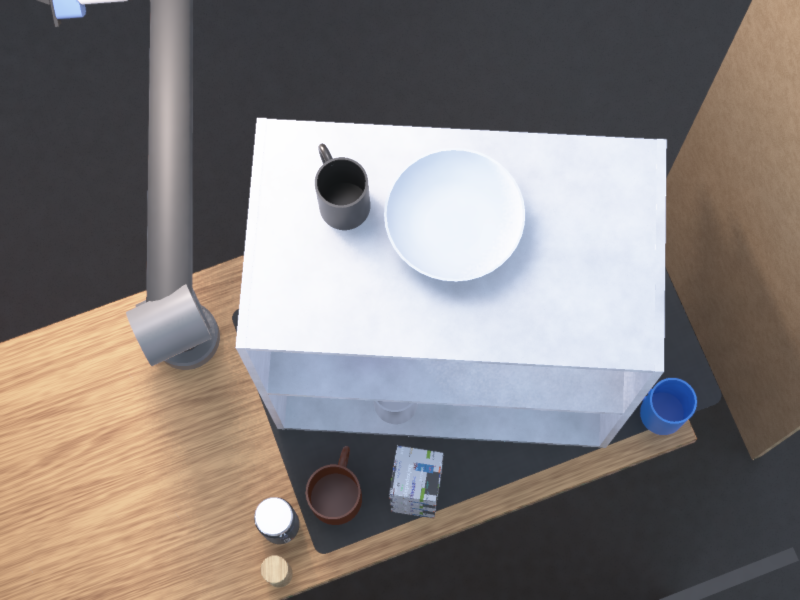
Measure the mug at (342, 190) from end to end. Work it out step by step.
Actual size ≈ 9.3 cm
Endpoints: (342, 157), (342, 229)
Apparent size = 229 − 157 = 72 px
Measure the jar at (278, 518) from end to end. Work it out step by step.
Actual size ≈ 6.1 cm
Endpoints: (263, 534), (291, 506)
Apparent size = √((291 − 263)² + (534 − 506)²) = 40 px
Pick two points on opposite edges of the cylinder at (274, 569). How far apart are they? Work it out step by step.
Actual size ≈ 5.0 cm
Endpoints: (265, 560), (288, 583)
Apparent size = √((288 − 265)² + (583 − 560)²) = 33 px
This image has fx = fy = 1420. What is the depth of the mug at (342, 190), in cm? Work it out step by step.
Depth = focal length × actual size ÷ apparent size = 1420 × 9.3 ÷ 72 = 183.4 cm
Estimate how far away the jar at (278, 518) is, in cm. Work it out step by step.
Depth = focal length × actual size ÷ apparent size = 1420 × 6.1 ÷ 40 = 216.6 cm
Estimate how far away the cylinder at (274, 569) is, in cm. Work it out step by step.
Depth = focal length × actual size ÷ apparent size = 1420 × 5.0 ÷ 33 = 215.2 cm
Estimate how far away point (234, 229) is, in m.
3.18
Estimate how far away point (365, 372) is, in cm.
201.7
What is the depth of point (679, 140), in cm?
322.2
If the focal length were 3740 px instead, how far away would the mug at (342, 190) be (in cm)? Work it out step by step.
Depth = focal length × actual size ÷ apparent size = 3740 × 9.3 ÷ 72 = 483.1 cm
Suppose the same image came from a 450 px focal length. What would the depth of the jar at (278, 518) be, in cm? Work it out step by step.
Depth = focal length × actual size ÷ apparent size = 450 × 6.1 ÷ 40 = 68.6 cm
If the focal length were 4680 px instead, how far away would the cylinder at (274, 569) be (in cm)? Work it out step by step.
Depth = focal length × actual size ÷ apparent size = 4680 × 5.0 ÷ 33 = 709.1 cm
